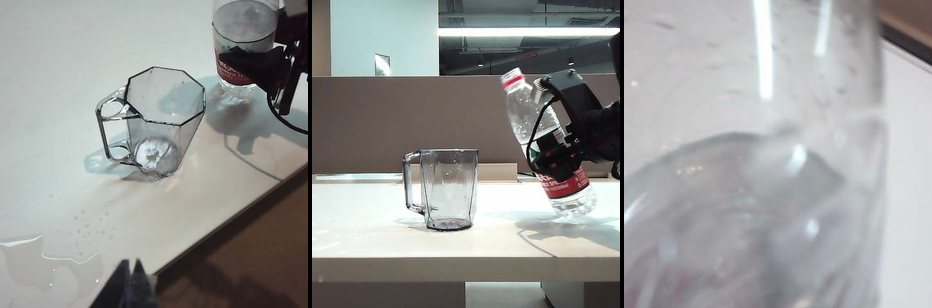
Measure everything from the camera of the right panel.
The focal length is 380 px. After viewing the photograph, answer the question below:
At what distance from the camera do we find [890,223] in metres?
0.25

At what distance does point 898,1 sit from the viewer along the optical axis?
20.39 inches

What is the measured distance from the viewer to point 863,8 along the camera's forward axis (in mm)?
504

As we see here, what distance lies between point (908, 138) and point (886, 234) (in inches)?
4.48

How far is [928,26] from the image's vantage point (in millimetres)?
510

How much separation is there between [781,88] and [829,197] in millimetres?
130

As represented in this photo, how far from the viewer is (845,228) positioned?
9.60 inches

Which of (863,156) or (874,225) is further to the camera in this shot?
(863,156)

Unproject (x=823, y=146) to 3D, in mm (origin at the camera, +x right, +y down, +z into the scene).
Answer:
(37, -6, 306)

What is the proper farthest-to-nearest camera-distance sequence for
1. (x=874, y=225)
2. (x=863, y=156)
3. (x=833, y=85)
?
(x=833, y=85) > (x=863, y=156) > (x=874, y=225)

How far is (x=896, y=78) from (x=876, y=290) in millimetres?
254

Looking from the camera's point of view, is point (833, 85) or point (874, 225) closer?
point (874, 225)

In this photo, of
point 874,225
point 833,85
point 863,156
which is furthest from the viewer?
point 833,85

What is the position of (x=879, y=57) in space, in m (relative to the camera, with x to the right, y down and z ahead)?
(0.115, -0.110, 0.427)

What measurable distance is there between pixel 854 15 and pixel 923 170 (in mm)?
270

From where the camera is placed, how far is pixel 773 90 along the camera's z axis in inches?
13.62

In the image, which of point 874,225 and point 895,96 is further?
point 895,96

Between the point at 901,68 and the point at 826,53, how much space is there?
8.8cm

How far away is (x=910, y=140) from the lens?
32.5cm

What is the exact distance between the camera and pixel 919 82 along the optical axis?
40.7 cm

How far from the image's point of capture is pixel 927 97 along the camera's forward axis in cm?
38.8

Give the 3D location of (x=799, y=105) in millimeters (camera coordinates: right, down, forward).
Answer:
(20, -44, 340)

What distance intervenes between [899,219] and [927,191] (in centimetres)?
4.3
